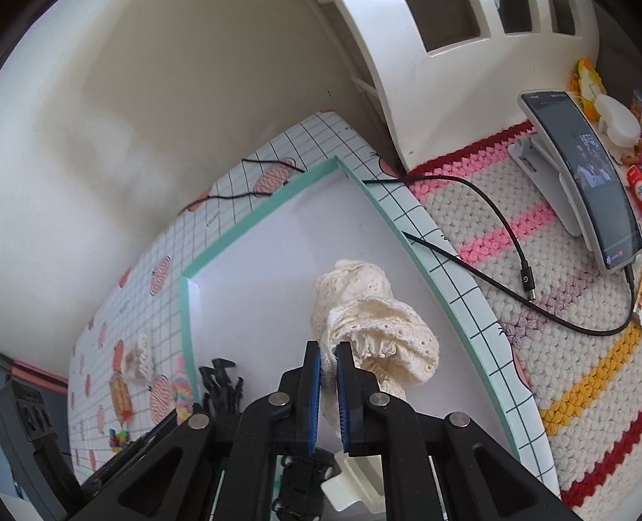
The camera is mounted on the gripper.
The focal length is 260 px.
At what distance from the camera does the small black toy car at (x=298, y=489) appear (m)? It's 0.122 m away.
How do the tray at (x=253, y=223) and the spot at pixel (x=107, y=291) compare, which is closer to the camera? The tray at (x=253, y=223).
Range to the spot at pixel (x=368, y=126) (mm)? About 485 mm from the camera.
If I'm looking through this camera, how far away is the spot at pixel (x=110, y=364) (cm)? That's 38.0 cm.
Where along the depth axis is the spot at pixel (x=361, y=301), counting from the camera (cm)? About 13.0 cm.
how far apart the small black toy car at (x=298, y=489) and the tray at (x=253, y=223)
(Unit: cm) Estimated: 25.2 cm.
